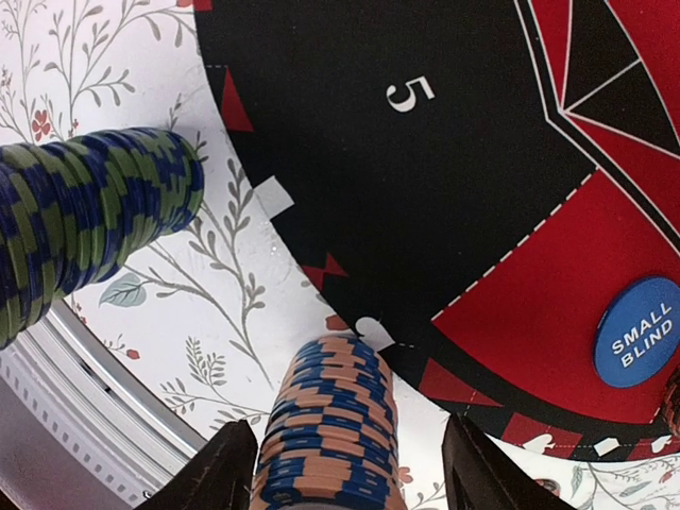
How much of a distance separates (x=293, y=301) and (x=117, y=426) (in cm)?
14.9

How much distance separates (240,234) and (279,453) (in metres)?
0.074

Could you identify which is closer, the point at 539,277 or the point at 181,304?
the point at 539,277

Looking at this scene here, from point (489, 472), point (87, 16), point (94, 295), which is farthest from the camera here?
point (94, 295)

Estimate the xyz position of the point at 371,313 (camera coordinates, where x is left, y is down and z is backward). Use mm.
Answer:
(-10, 21, -122)

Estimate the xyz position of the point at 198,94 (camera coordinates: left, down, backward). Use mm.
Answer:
(50, -55, -111)

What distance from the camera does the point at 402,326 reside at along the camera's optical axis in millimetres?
122

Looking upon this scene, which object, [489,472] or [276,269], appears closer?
[489,472]

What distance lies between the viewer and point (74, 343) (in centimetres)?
15.5

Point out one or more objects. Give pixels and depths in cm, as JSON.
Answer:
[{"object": "round mat", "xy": [425, 192], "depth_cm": 10.8}, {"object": "blue disc", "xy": [643, 329], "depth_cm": 10.5}]

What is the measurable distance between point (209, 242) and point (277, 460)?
80 mm

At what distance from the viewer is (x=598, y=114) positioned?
0.092m

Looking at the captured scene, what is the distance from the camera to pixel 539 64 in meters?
0.091

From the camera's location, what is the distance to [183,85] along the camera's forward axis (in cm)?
11.1

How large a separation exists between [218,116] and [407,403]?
12.7 cm

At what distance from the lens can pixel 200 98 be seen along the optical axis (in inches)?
4.40

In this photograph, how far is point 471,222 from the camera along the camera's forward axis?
4.28 inches

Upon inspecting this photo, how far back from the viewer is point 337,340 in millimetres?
122
